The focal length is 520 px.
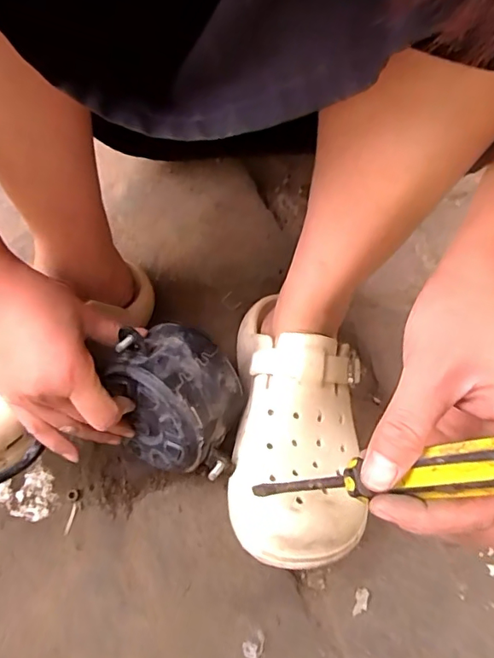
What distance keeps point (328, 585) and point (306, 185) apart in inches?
16.02

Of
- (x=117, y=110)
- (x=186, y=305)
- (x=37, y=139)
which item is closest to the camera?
(x=117, y=110)

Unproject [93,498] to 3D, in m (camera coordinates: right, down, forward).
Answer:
(-0.136, 0.150, 0.463)

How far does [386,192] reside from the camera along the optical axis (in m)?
0.301

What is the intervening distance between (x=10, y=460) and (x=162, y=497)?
141 millimetres

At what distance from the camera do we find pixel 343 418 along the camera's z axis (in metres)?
0.411

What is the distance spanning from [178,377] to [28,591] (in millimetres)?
229

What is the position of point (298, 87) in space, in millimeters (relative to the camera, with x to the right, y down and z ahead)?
(25, -118, 250)

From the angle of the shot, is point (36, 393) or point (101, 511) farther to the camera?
point (101, 511)

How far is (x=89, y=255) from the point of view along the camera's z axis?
1.373 feet

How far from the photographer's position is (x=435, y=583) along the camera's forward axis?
1.495 ft

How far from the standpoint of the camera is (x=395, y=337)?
1.697ft

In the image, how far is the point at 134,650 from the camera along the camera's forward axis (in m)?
0.425

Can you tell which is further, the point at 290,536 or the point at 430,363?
the point at 290,536

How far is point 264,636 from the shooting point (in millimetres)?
431

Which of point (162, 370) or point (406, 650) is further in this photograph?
point (406, 650)

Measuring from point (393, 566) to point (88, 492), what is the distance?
0.905ft

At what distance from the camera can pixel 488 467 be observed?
7.76 inches

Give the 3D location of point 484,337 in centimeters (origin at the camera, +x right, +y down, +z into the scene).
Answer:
(10.1, 0.4, 22.2)

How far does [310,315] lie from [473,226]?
15.8cm

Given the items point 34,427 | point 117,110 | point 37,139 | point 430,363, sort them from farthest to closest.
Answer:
point 34,427
point 37,139
point 117,110
point 430,363

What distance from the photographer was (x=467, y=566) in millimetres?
460

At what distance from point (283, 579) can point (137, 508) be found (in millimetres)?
140
